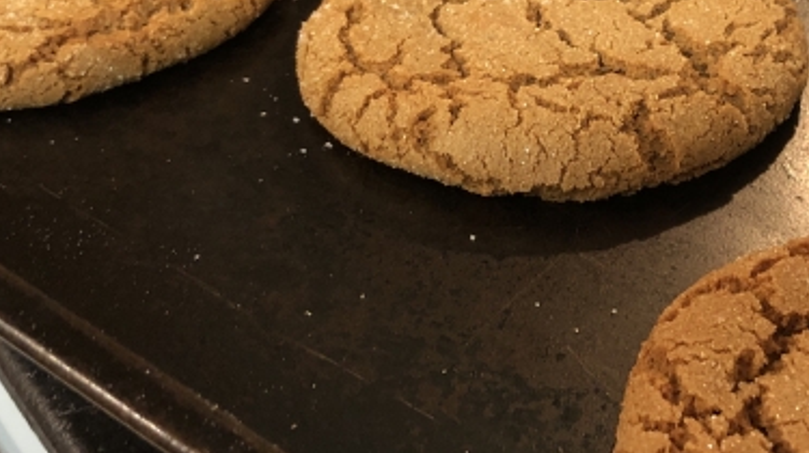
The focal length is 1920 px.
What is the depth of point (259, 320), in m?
0.286
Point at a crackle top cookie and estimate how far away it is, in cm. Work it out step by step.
Location: (553, 44)
Opposite edges: (303, 39), (803, 48)
Span in pixels = √((803 - 303)² + (48 - 39)²) = 500 px
Real span ≈ 8.3 cm
Depth = focal length × real span / span in pixels = 1920 × 8.3 / 500 = 31.9 cm
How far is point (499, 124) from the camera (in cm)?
30.1
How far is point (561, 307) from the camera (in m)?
0.291
